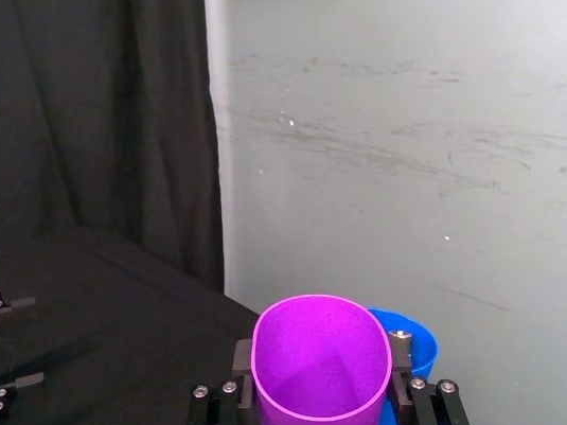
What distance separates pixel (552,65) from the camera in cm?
Somewhere near 49.3 centimetres.

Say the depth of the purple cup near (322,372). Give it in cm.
The depth is 17.3 centimetres.

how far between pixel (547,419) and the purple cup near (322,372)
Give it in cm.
approx 65.0 centimetres

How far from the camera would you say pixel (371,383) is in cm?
Depth: 16.0 centimetres.

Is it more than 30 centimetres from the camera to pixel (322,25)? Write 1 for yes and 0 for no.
1

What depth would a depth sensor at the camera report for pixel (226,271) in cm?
The depth is 108.8 centimetres.

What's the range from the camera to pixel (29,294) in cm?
Close to 59.2 centimetres.

